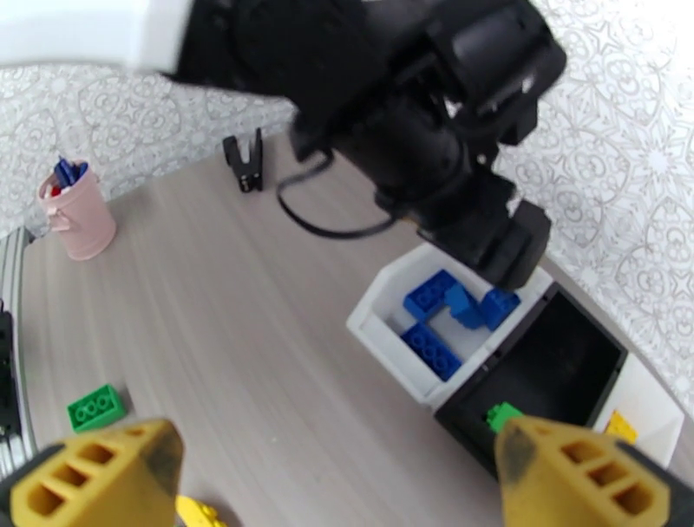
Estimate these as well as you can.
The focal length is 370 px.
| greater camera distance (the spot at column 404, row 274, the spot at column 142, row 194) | The spot at column 142, row 194 |
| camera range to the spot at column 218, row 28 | 10 cm |
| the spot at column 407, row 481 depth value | 27 cm |
